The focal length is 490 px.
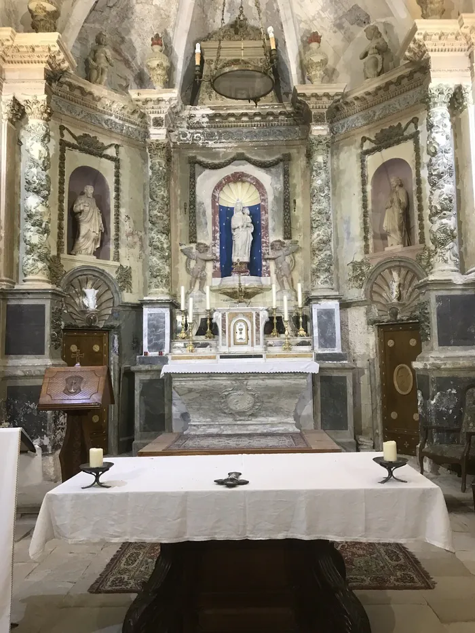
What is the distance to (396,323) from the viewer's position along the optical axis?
29.5 feet

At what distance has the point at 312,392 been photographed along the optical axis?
9109 millimetres

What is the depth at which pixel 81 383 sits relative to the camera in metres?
5.03

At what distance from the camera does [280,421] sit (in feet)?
27.2

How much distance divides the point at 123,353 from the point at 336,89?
653 cm

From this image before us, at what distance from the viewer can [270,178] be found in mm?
10625

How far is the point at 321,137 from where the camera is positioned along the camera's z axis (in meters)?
9.73

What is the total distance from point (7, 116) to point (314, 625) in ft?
27.0

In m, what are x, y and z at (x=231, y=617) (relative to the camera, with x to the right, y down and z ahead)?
(-0.04, 1.83, 2.99)

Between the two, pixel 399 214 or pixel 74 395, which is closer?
pixel 74 395

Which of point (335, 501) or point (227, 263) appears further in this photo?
point (227, 263)

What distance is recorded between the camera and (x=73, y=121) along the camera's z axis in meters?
9.39

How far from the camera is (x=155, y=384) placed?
9195 millimetres

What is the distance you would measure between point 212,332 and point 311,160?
3.95m

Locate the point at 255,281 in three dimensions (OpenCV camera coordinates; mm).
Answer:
(367, -721, 10055)

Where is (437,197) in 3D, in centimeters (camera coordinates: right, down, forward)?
(317, -188, 781)

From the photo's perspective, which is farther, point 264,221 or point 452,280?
point 264,221

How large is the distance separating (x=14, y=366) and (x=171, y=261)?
3904 millimetres

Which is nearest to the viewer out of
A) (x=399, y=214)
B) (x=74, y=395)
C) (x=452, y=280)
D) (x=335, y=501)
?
(x=335, y=501)

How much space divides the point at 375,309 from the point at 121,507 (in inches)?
295

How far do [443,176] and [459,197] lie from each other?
1.44 ft

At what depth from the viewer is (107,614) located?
345 cm

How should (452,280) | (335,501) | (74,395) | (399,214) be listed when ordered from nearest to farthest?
(335,501), (74,395), (452,280), (399,214)
